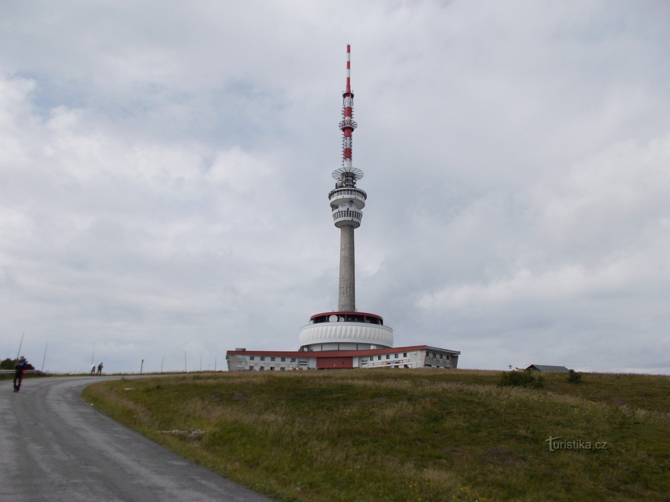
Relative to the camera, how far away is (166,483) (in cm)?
1388

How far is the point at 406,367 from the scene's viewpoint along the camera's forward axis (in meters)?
59.8

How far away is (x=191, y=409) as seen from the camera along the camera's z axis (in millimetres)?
26062

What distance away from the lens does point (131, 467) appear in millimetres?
15016

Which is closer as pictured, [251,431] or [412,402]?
[251,431]

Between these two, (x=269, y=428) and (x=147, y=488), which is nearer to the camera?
(x=147, y=488)

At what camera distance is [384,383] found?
36594 mm

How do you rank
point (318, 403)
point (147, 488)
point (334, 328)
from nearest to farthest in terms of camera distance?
point (147, 488), point (318, 403), point (334, 328)

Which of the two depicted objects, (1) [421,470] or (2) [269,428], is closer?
(1) [421,470]

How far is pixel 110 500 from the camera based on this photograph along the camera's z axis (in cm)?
1195

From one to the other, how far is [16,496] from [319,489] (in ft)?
30.6

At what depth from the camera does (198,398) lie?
29094 millimetres

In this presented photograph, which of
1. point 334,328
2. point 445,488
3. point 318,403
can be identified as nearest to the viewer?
point 445,488

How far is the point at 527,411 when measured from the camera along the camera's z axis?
27.4 m

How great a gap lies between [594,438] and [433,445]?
28.2ft

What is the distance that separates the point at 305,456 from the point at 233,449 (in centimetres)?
328

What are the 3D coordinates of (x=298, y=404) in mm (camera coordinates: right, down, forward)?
(-2395, 10108, 28781)

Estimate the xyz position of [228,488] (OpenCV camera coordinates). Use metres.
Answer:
(-3.45, 7.75, 14.24)

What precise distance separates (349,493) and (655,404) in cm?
2661

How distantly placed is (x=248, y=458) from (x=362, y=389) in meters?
16.9

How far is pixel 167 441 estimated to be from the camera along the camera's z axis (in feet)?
63.3

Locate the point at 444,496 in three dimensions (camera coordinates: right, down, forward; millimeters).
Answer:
(4041, 9047, 16094)

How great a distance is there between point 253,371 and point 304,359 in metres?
14.1
